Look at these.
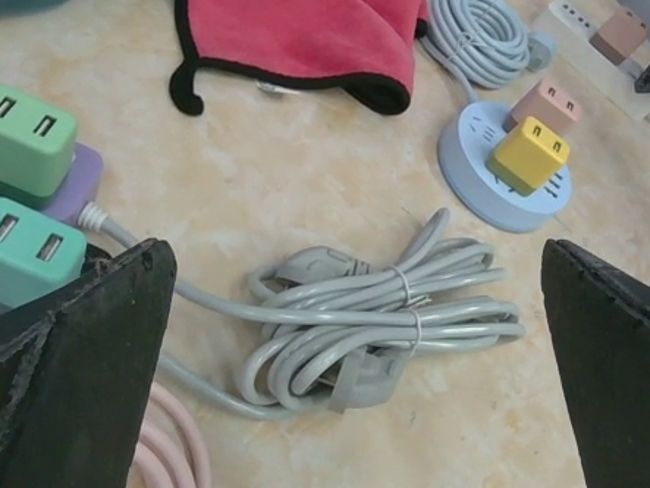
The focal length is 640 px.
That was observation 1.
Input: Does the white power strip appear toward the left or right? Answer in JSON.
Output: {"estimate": "right"}
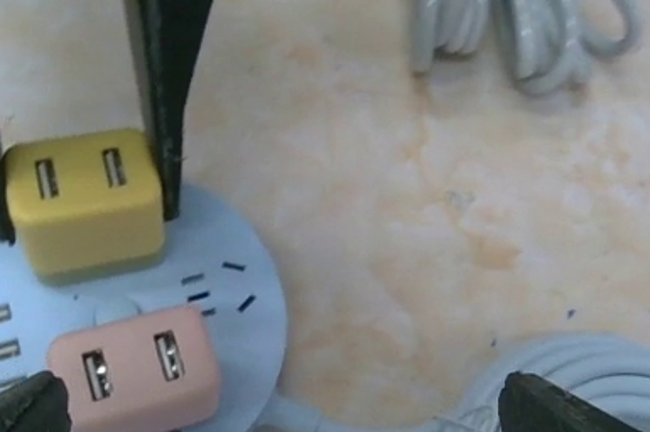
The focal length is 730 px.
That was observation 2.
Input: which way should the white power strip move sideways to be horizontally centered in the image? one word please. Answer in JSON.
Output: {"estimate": "right"}
